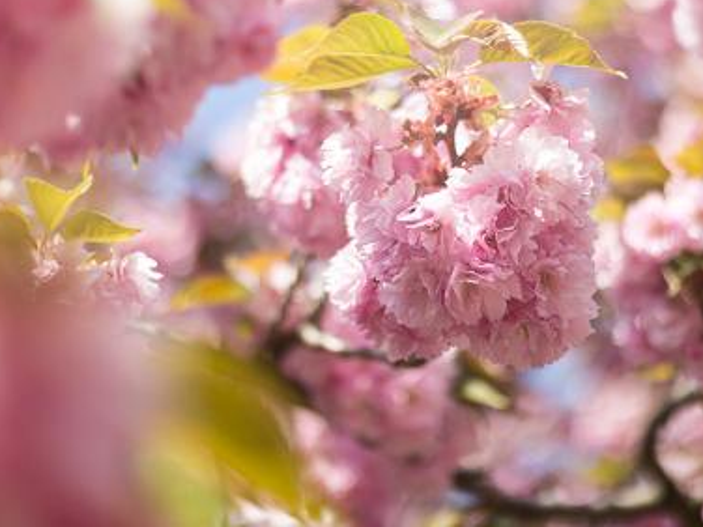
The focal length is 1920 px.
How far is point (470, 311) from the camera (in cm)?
66.5
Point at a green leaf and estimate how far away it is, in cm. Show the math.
Position in the image: (238, 419)
Opposite edges: (186, 346), (301, 511)
Span in the image = √((301 - 186)² + (511 - 346)²) = 201 px
Actual span ≈ 4.7 cm
Distance from the camera = focal length × actual span / span in the image = 1920 × 4.7 / 201 = 44.9 cm
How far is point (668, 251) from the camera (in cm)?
85.4
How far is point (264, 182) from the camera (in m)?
0.79
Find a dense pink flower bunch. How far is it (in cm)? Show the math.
Position in the image: (472, 238)
Opposite edges: (329, 279), (591, 200)
Span in the image = √((591 - 329)² + (279 - 200)²) = 274 px
Actual span ≈ 9.5 cm
Distance from the camera = focal length × actual span / span in the image = 1920 × 9.5 / 274 = 66.6 cm
